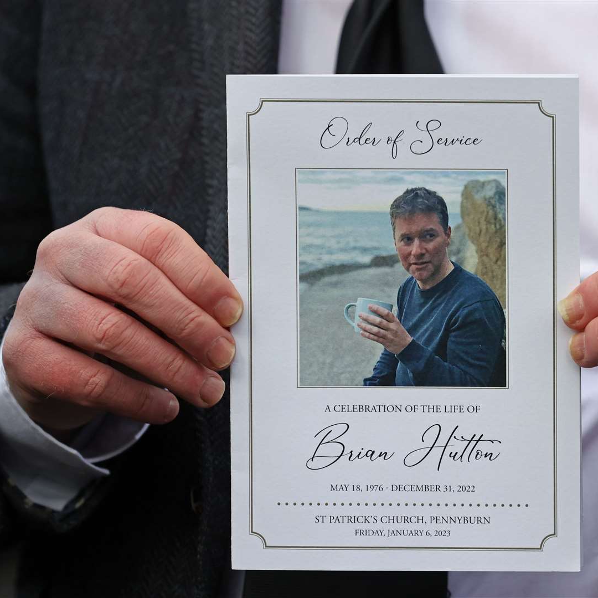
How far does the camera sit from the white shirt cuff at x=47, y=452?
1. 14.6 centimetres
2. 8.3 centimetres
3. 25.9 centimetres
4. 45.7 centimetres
4
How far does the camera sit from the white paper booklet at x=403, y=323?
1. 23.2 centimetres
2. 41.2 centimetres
2
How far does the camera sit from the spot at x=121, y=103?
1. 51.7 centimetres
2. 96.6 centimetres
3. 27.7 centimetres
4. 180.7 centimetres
1
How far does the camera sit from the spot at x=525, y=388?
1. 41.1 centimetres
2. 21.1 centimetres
1
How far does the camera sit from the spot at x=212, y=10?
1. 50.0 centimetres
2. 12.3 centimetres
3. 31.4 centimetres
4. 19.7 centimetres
1
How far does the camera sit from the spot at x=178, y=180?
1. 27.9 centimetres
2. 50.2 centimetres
2
